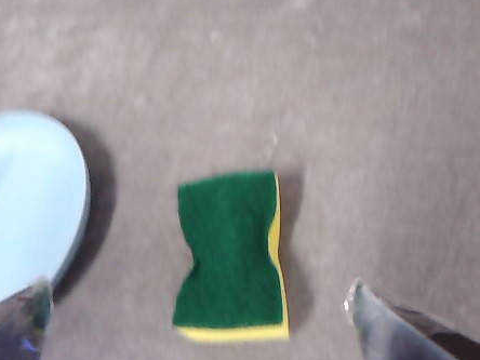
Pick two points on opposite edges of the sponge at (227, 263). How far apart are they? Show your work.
Real size: about 10.1 cm
Edge pixels: (223, 175), (231, 340)
Apparent size = sqrt((231 - 223)^2 + (340 - 175)^2) = 165 px
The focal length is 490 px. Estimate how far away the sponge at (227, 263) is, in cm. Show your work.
Distance from the camera = focal length * real size / apparent size = 490 * 10.1 / 165 = 30.0 cm
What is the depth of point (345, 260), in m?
0.298
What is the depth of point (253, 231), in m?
0.294
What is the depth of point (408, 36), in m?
0.342
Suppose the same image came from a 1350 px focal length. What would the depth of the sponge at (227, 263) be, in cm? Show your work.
Distance from the camera = focal length * real size / apparent size = 1350 * 10.1 / 165 = 82.6 cm
